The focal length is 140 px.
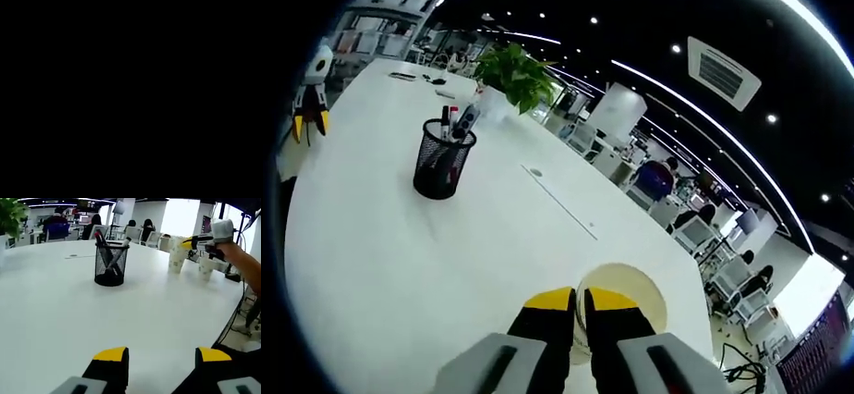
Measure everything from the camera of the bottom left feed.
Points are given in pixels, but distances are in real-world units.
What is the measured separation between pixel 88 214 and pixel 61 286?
3572 millimetres

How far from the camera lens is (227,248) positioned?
0.324 meters

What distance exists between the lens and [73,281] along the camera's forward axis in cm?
34.2

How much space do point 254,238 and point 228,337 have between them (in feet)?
12.015

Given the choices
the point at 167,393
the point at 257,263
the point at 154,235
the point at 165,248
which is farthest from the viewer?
the point at 165,248

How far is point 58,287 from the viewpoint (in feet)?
0.991

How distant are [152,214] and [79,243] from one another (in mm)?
5673

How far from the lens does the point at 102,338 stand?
189 mm

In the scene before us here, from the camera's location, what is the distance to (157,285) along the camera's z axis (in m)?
0.379

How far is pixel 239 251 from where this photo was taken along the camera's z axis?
299mm

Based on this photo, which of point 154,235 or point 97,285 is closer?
point 97,285

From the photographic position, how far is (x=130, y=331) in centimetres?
20.7

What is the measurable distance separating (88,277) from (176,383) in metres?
0.333

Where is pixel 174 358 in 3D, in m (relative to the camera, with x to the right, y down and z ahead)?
(0.056, 0.085, 0.165)

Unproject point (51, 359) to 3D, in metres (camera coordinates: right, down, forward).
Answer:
(-0.104, 0.079, 0.139)

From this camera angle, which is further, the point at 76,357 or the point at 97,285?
the point at 97,285

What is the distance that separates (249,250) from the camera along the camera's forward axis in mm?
2812

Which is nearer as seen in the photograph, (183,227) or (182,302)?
(182,302)

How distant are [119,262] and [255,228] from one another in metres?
4.716

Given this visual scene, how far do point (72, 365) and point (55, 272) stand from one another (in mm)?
327

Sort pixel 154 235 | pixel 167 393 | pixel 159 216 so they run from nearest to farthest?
pixel 167 393 < pixel 154 235 < pixel 159 216

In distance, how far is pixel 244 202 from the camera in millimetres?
579

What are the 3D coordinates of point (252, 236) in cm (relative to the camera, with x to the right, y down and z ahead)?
(361.3, -182.6, 260.1)
